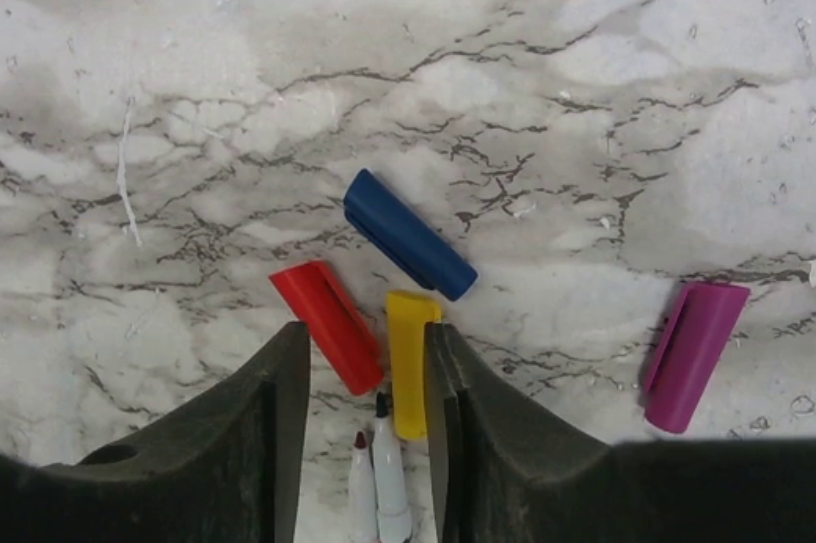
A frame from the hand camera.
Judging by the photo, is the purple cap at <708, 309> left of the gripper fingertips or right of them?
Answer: right
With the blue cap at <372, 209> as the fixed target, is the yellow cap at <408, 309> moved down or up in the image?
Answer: up
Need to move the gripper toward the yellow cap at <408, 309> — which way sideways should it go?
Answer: right
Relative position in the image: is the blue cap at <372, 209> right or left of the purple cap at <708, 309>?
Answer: left
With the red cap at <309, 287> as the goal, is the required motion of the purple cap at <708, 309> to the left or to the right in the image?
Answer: left
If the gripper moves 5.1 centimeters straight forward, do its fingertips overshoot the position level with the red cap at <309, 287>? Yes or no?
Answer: yes
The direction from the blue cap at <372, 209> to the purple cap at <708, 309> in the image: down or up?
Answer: down
